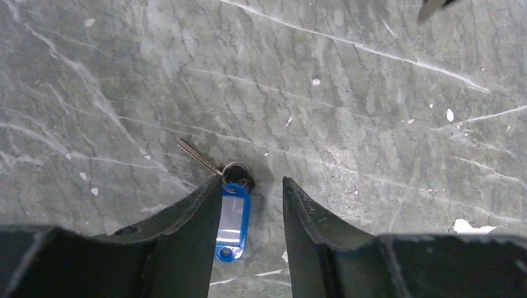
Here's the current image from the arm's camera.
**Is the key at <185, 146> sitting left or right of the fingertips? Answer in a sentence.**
Compared with the jaws, the key at <185, 146> is off to the left.

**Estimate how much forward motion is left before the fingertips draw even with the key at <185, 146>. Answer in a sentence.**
The approach depth from the fingertips to the key at <185, 146> is about 2.0 cm.

